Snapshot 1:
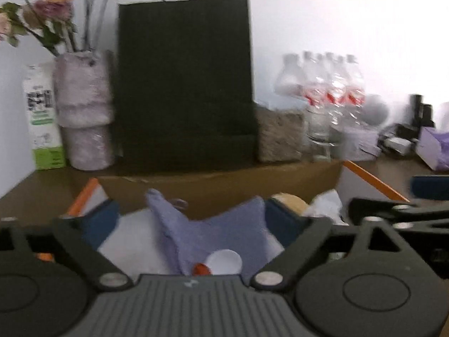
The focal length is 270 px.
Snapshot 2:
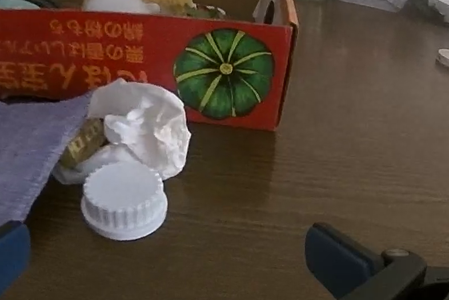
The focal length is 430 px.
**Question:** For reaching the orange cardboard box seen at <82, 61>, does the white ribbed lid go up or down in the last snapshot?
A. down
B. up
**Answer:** B

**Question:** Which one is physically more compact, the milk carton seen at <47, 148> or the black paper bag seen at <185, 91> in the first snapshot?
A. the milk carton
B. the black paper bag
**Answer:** A

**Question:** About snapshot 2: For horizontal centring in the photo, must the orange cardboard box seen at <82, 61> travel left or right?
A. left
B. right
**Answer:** B

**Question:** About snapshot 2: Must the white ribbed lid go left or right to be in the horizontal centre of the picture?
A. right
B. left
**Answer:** A

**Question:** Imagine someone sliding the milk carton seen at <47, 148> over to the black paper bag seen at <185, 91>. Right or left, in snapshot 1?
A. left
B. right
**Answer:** B

